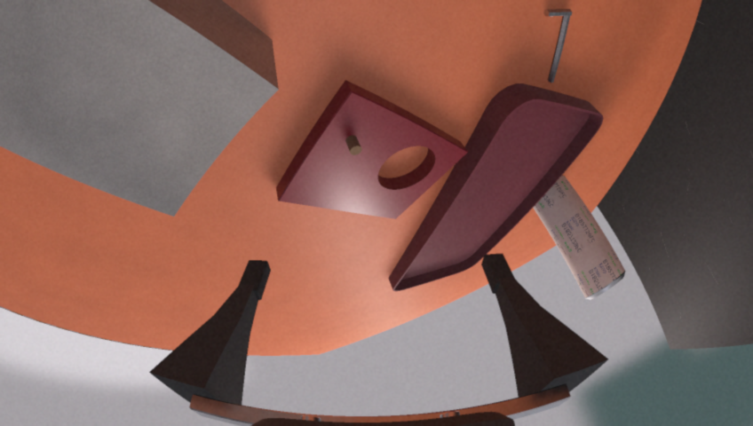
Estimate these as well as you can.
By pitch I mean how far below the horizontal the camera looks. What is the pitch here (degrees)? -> around 30°
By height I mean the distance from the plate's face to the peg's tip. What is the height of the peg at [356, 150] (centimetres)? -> around 0.8 cm
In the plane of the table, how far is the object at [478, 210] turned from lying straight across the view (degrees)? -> around 78°
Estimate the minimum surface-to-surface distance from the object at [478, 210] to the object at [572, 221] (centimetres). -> around 0.5 cm
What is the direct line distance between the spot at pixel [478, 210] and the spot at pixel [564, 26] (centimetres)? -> around 18.4 cm
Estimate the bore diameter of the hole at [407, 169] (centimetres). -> around 3.5 cm
